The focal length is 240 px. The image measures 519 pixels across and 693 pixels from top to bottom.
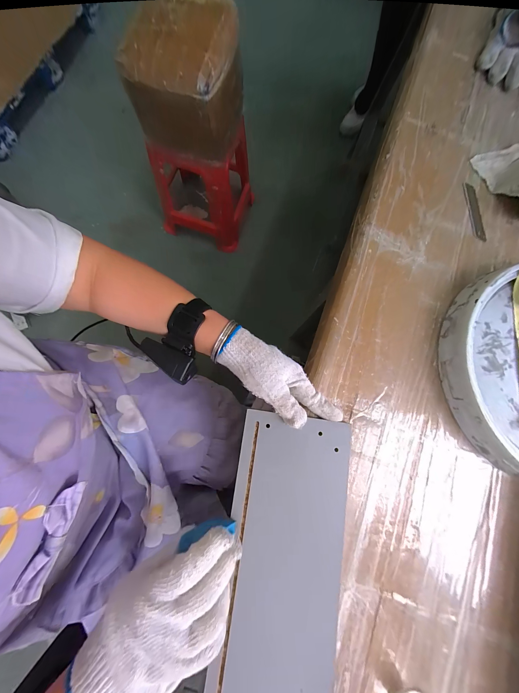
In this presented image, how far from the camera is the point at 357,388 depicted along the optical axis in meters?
0.308

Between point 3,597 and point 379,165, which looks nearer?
point 3,597

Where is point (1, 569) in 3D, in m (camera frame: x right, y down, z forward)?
(-0.166, 0.143, 0.152)

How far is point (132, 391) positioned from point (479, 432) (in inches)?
18.02

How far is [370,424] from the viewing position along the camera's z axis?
0.985 ft

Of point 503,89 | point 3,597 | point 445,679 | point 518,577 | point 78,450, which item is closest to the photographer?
point 3,597

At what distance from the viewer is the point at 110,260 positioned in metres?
0.264

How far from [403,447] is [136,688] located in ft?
1.069

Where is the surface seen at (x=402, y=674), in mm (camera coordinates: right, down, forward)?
(156, 357, 257)

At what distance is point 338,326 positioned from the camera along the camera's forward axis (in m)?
0.319

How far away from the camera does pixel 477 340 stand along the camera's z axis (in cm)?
30.7

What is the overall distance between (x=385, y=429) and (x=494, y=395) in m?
0.143

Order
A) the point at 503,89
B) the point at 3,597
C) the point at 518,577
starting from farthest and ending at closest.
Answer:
1. the point at 503,89
2. the point at 518,577
3. the point at 3,597

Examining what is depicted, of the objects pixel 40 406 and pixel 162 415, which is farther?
pixel 162 415

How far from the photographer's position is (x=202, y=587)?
19.2 centimetres

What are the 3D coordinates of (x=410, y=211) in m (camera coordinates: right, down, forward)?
(0.226, -0.202, 0.353)

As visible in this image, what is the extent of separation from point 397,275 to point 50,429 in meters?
0.428

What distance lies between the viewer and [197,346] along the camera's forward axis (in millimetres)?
291

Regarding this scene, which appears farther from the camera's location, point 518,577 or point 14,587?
point 518,577

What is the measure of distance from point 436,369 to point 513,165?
368 millimetres

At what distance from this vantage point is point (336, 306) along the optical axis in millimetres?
324

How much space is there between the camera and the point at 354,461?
0.291m

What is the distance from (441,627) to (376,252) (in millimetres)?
459
